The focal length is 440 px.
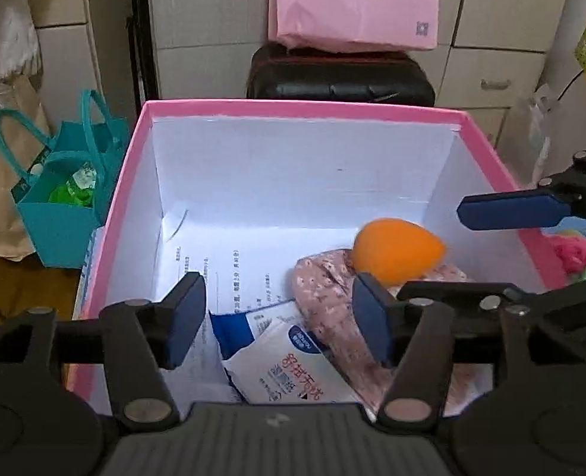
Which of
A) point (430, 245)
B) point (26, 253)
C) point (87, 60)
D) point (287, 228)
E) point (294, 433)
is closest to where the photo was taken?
point (294, 433)

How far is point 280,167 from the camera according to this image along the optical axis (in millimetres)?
284

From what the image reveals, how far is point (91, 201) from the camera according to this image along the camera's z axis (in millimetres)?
811

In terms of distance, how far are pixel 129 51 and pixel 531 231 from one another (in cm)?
114.8

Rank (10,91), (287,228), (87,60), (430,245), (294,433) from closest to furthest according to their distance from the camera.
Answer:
(294,433) → (430,245) → (287,228) → (10,91) → (87,60)

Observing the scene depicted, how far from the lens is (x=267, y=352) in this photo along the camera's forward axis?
0.752 feet

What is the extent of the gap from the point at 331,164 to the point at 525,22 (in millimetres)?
1008

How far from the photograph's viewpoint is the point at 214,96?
965 mm

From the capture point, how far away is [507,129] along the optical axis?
117.1 cm

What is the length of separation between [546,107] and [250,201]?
1.115 m

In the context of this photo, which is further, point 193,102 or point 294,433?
point 193,102

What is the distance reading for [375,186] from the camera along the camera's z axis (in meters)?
0.304

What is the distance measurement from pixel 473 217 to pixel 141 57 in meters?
0.930

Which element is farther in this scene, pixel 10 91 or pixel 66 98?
pixel 66 98

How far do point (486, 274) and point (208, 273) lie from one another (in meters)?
0.179

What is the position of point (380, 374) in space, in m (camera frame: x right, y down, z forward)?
(0.045, 0.070, 0.216)

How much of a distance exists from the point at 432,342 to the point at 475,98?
3.905ft

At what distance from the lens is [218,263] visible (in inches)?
11.91

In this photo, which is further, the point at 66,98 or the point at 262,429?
the point at 66,98

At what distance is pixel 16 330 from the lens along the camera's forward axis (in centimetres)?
8.5

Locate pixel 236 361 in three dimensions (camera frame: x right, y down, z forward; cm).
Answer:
(-2.9, 6.6, 22.7)

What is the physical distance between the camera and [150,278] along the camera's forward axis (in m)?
0.261

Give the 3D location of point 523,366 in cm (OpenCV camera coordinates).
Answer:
(4.2, 2.5, 7.2)
